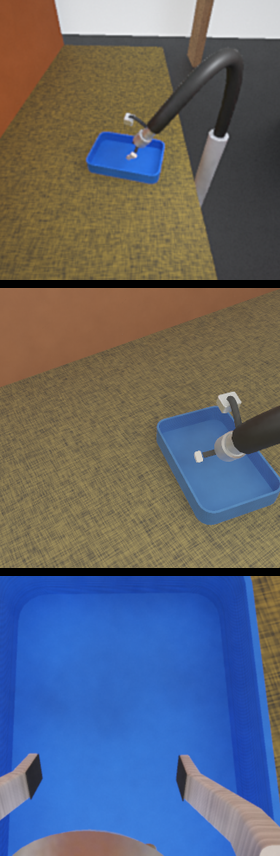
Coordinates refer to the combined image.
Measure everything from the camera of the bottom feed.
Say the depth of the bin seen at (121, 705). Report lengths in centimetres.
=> 20.8 centimetres
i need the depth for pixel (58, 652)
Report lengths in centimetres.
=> 21.0 centimetres
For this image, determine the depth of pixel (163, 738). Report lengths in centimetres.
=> 20.6 centimetres
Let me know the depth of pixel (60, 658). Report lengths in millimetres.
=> 210 millimetres
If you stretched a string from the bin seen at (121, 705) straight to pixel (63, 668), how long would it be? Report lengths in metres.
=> 0.064 metres
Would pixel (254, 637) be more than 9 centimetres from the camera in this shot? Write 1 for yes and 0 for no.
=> 1
